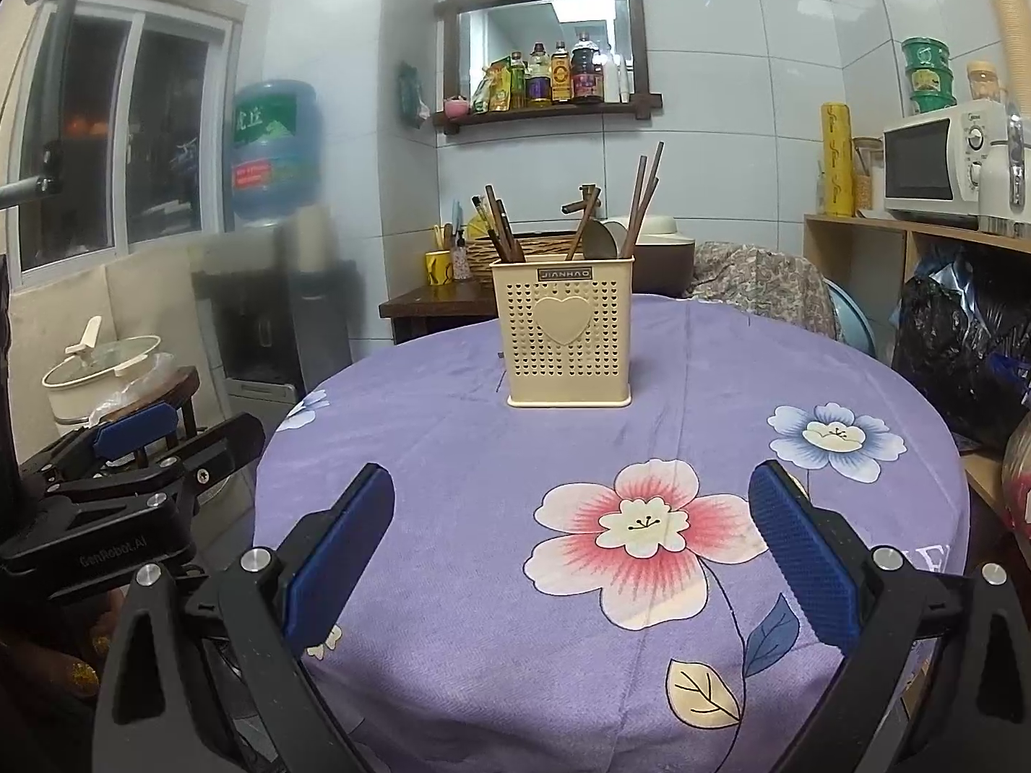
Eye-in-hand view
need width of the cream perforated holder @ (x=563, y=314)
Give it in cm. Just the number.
13.0
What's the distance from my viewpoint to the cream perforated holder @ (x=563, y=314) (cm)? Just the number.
43.9
